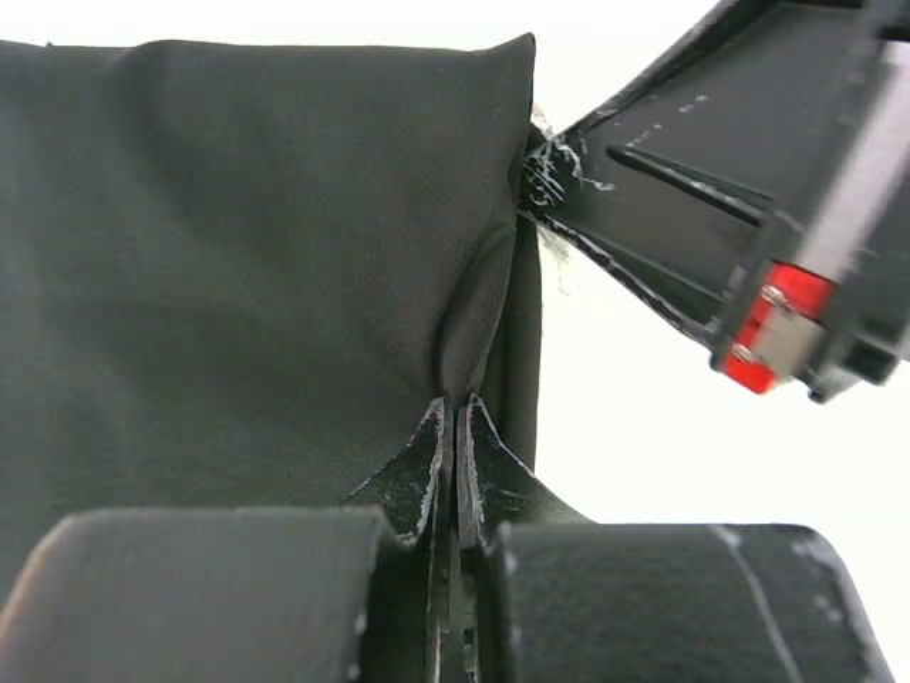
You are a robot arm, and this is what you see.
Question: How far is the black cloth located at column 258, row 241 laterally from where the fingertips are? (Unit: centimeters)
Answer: 5.7 centimeters left

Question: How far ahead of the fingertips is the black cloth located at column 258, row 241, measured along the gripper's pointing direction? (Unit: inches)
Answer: 1.8 inches

